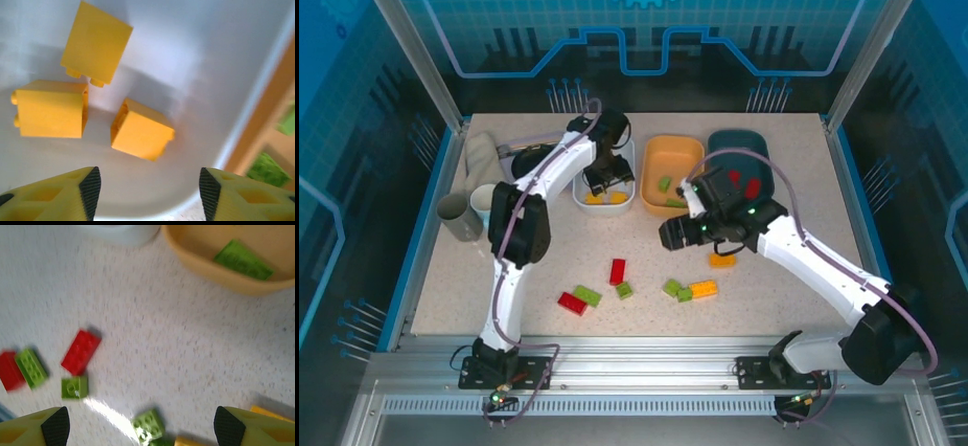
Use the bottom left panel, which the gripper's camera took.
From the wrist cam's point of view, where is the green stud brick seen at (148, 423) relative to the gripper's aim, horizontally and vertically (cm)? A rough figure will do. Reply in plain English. Needs 1 cm to the right and 12 cm down to point at the green stud brick seen at (148, 423).
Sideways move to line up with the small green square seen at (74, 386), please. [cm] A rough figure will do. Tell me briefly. Probably 9 cm to the left.
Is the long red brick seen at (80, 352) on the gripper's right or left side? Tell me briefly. That's left.
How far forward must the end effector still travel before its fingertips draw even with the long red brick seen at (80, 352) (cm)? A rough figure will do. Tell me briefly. 17 cm from the fingertips.
